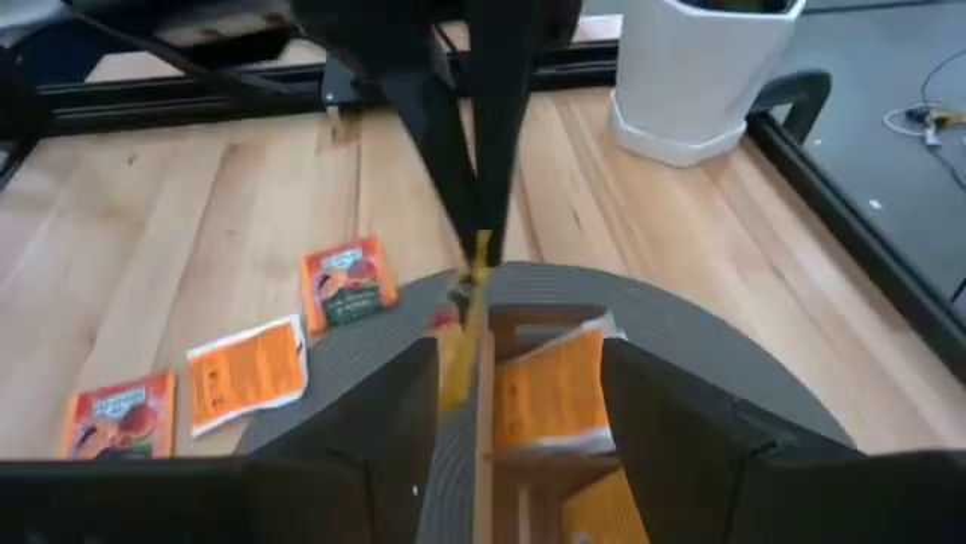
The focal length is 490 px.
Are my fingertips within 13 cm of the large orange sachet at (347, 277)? No
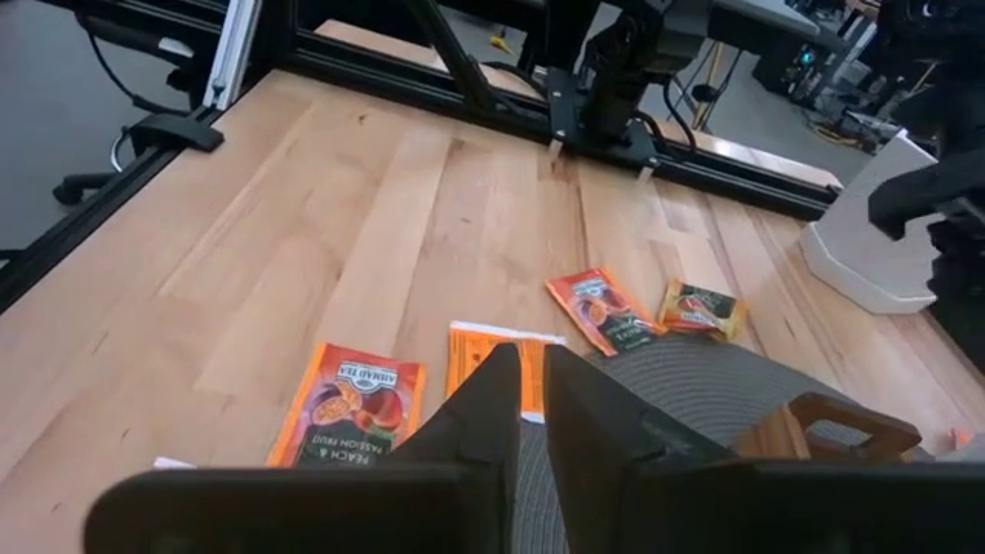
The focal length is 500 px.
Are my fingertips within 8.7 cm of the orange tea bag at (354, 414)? No
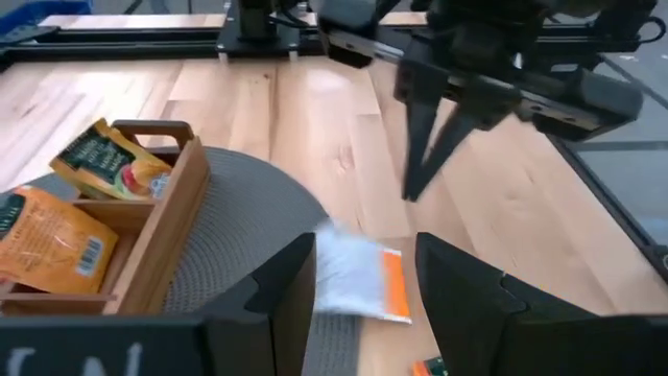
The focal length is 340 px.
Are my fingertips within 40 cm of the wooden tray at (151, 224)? Yes
